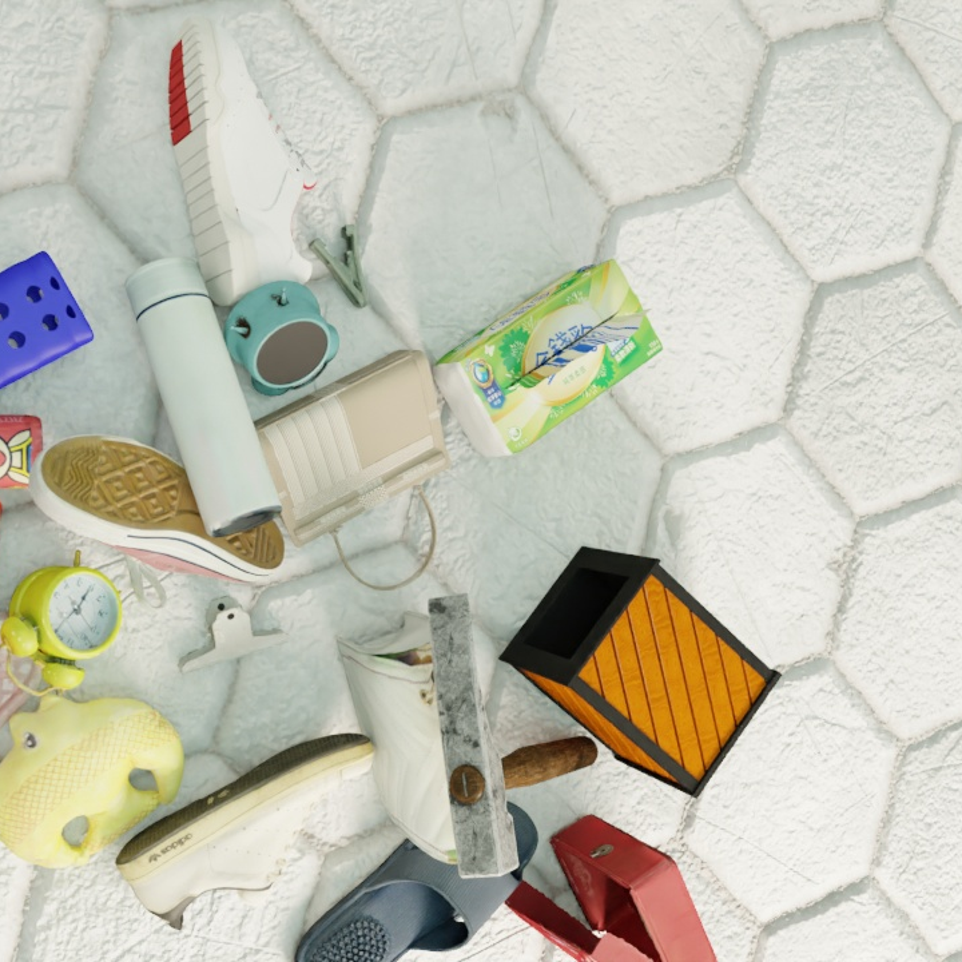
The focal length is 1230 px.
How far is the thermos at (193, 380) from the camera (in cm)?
101.5
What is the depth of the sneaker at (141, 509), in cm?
102.5
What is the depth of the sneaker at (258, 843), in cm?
106.5
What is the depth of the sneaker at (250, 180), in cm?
104.7
